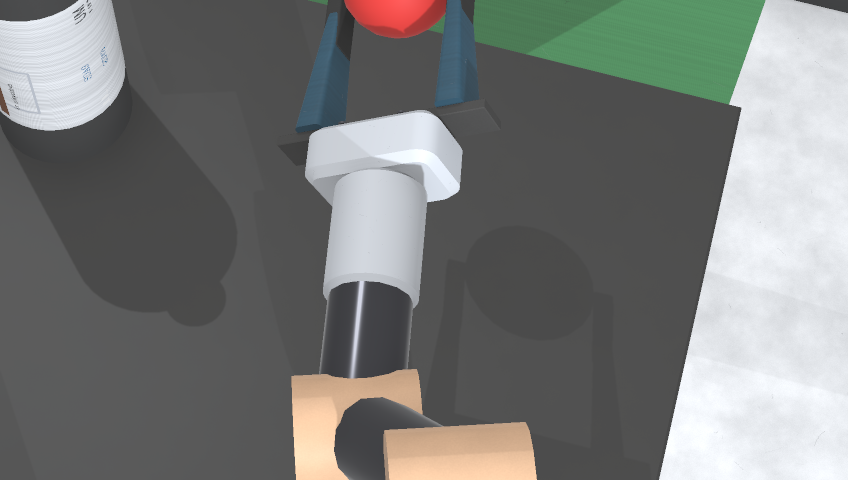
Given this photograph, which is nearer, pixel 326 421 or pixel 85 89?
pixel 326 421

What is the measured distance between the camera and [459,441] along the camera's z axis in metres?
0.693

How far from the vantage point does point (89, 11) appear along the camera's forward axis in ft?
3.205

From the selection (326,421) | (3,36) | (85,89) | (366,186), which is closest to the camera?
(326,421)

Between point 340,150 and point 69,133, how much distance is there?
272 mm

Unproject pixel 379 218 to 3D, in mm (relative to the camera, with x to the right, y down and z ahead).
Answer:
(-22, -11, 830)

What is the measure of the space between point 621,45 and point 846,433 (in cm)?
50.1

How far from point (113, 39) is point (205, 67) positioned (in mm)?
107

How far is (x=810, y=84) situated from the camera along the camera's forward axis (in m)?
1.877

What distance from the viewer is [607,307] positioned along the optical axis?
3.445 feet

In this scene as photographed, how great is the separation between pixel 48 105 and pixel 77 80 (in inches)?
1.08

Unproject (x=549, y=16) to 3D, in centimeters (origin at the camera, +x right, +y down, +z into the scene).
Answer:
(10.8, -19.2, 143.1)

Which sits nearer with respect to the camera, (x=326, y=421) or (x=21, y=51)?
(x=326, y=421)

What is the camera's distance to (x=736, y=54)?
140.6 centimetres

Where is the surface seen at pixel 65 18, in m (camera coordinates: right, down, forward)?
(-0.207, -0.128, 0.963)

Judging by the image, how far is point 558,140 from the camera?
1109 mm

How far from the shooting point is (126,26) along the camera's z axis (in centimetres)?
114.1

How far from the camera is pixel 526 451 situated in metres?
0.688

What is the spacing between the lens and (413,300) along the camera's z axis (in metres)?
0.832

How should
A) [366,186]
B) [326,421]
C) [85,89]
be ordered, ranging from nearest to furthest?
1. [326,421]
2. [366,186]
3. [85,89]

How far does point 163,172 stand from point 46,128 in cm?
8.1

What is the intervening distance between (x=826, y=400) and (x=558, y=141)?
0.702 metres
